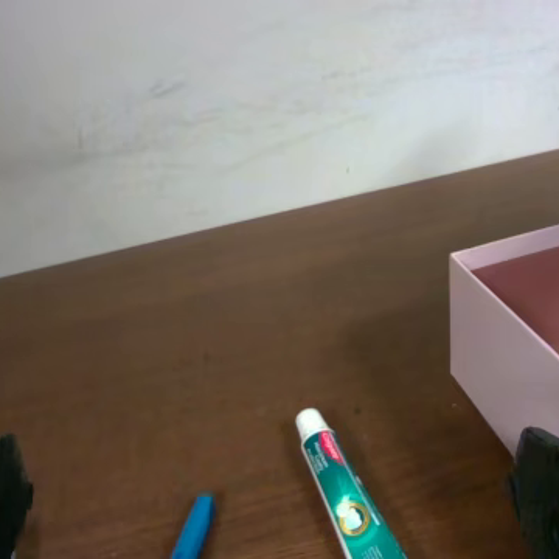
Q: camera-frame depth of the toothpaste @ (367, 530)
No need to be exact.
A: ~23 cm
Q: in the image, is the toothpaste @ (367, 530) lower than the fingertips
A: yes
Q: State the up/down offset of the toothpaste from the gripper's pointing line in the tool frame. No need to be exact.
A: down 14 cm
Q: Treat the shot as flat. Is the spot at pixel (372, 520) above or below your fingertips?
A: below
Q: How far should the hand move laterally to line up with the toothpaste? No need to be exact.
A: right 4 cm
